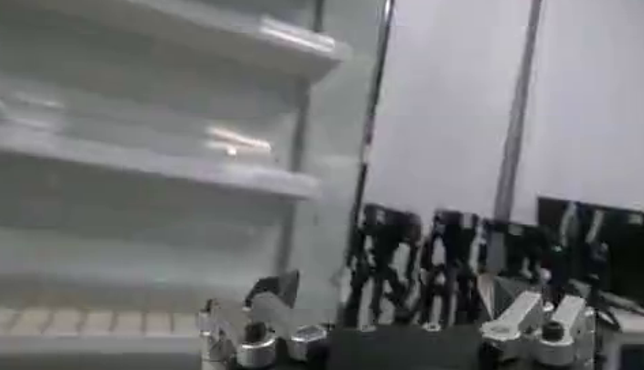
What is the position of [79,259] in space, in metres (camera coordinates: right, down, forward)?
(-0.631, 0.193, 1.241)

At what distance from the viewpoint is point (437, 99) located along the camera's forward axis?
6.085ft

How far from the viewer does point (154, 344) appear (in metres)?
0.949

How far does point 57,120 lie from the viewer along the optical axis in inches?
48.20

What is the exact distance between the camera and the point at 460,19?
6.143 feet

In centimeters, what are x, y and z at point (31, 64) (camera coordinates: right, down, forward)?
(-73.3, -30.7, 120.0)

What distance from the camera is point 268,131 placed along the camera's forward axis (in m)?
1.419

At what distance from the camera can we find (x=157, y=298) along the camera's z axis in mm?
1203

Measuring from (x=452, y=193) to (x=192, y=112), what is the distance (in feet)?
3.721

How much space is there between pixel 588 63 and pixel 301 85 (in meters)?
1.613

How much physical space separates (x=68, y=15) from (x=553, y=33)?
1.982 metres

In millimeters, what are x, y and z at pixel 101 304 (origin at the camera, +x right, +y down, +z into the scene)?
(-510, 277, 1102)

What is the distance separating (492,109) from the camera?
1971 mm

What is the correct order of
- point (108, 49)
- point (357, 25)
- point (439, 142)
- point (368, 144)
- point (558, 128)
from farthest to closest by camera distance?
point (558, 128)
point (439, 142)
point (108, 49)
point (357, 25)
point (368, 144)

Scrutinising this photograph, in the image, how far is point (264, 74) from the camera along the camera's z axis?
1.375m

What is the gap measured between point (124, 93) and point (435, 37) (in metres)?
1.210

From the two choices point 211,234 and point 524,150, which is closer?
point 211,234

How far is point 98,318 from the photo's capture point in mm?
1018

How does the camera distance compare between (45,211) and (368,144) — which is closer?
(368,144)

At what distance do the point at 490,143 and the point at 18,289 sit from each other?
1.765 m

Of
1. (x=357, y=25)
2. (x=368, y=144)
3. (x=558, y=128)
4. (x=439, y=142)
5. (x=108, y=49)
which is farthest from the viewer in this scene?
(x=558, y=128)

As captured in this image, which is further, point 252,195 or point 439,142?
point 439,142

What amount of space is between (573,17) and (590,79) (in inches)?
12.78
